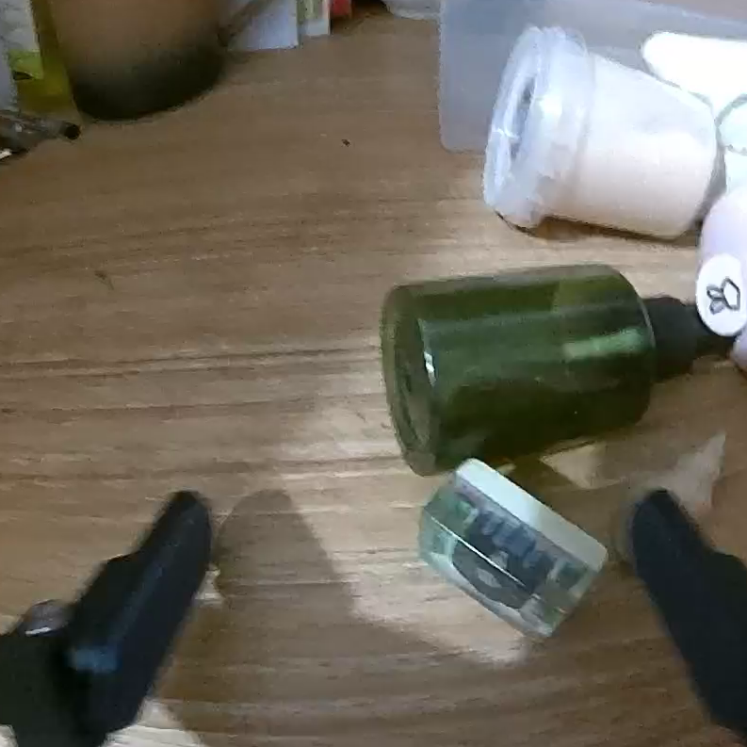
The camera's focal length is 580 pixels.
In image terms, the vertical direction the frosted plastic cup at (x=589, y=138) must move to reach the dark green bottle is down.
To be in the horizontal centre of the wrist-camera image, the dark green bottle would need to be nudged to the left.
